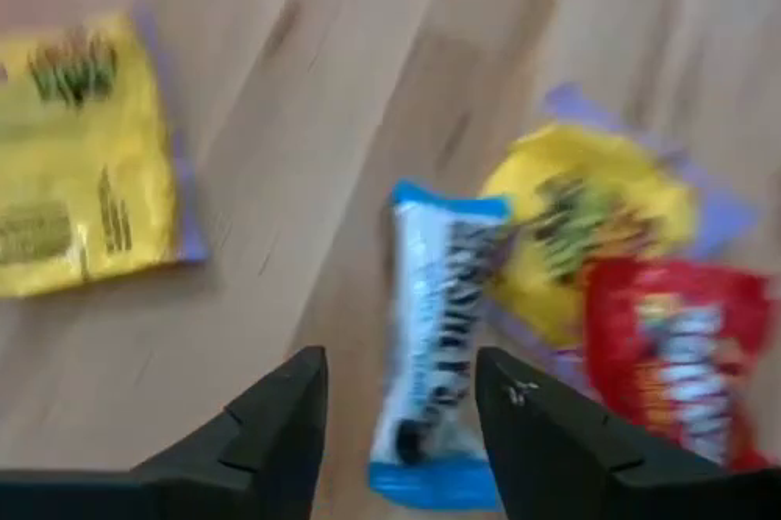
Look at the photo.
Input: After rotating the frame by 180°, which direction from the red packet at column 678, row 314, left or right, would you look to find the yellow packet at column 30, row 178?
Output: right
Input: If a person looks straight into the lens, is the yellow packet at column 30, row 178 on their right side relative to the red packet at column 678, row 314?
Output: yes
